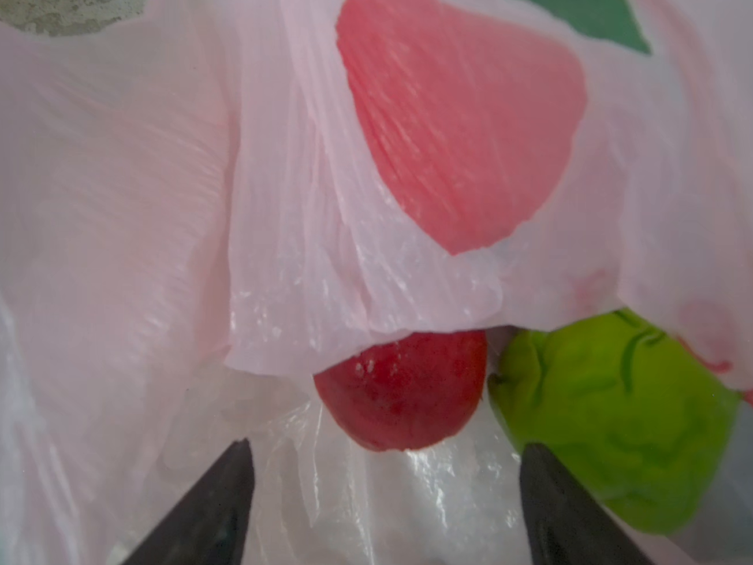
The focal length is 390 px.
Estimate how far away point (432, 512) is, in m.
0.165
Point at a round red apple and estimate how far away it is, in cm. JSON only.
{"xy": [399, 395], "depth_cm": 11.8}
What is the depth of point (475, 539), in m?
0.165
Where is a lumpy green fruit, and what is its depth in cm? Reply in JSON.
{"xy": [617, 427], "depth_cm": 11.1}
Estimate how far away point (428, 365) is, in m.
0.119
